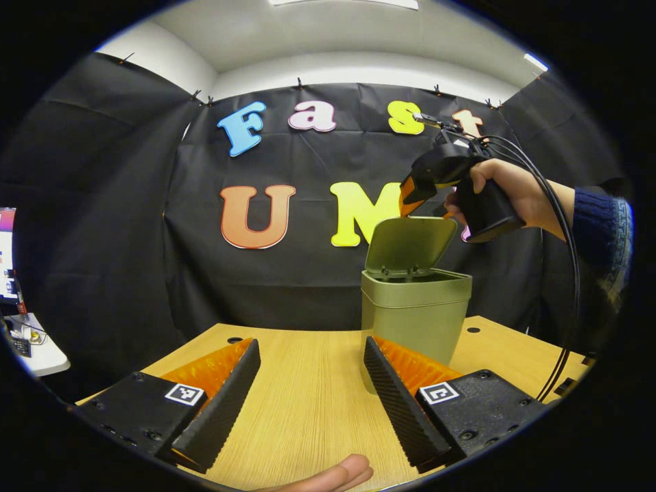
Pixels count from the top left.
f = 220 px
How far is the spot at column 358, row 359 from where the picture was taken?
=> 48.8 cm.
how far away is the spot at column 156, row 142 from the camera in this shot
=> 60.2 cm.
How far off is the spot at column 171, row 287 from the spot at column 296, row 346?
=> 58.3 cm.
